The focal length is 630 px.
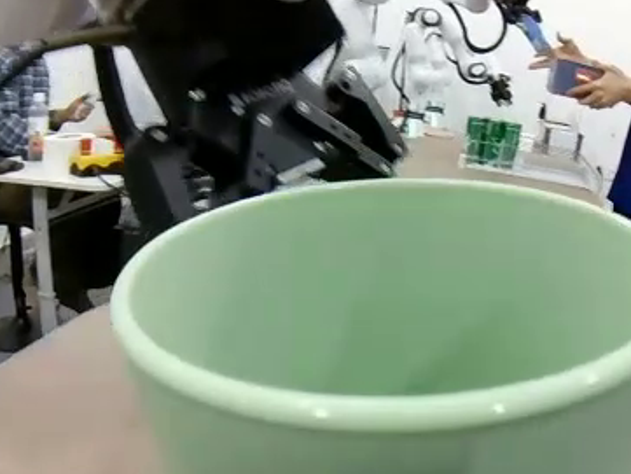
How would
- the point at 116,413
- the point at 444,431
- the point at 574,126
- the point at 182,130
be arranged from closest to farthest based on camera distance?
the point at 444,431 → the point at 182,130 → the point at 116,413 → the point at 574,126

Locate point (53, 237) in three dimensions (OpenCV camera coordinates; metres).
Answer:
(-0.828, -0.017, 1.875)

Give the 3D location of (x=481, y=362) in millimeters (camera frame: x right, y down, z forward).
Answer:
(34, 25, 123)

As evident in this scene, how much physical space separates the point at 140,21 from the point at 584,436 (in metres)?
0.260

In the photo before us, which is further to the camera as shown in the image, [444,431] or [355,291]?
[355,291]

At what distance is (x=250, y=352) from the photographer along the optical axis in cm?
11.7

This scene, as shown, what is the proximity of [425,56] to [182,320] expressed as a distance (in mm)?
3586

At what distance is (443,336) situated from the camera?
12.6 cm

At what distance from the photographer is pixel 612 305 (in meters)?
0.094

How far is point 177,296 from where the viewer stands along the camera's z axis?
99mm

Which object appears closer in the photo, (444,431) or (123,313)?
(444,431)

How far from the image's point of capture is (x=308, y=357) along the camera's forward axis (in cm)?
12.6

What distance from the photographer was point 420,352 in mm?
128

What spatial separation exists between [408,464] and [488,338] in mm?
71

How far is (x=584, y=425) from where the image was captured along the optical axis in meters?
0.056

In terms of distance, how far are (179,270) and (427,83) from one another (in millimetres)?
3558

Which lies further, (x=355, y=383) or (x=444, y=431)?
(x=355, y=383)

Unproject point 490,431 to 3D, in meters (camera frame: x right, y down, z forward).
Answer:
(0.016, 0.018, 0.053)

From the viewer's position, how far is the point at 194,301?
104 mm

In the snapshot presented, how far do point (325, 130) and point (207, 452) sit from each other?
0.781ft

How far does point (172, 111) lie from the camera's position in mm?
266

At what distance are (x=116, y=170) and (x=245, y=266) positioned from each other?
5.454 ft

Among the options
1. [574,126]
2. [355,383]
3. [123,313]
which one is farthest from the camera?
[574,126]
